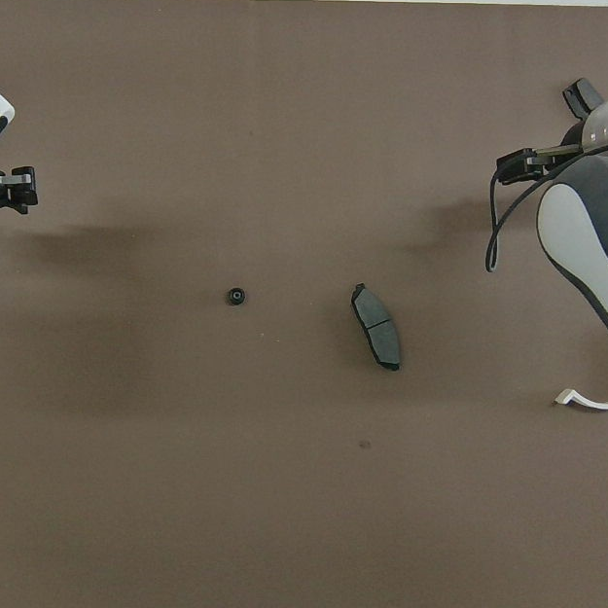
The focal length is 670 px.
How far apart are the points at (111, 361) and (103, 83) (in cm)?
37.8
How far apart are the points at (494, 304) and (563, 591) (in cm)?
36.3
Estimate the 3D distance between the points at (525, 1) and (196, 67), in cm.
47.2
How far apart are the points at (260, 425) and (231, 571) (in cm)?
18.0
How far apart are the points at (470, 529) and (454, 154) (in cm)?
48.6
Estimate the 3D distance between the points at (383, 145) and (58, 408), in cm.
54.8
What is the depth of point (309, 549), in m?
0.828
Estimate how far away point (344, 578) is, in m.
0.825
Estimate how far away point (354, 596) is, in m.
0.823
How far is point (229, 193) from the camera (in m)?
0.894
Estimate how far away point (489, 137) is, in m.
0.901
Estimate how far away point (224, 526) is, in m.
0.831
